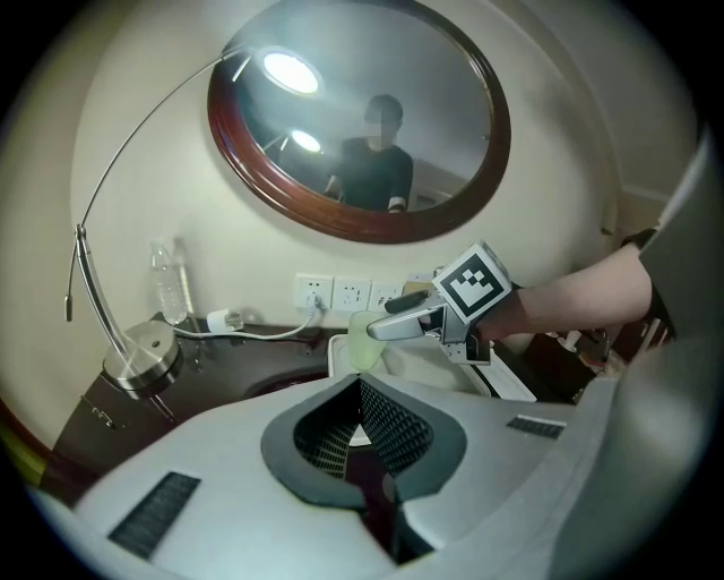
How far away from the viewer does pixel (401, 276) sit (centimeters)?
~44.9 centimeters
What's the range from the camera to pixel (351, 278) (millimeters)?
~422 millimeters
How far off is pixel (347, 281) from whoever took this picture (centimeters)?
~42.1 centimeters
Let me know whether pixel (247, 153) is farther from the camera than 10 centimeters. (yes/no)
yes
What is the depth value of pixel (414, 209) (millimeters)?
~369 millimeters
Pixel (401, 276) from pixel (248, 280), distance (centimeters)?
~39.1 centimeters
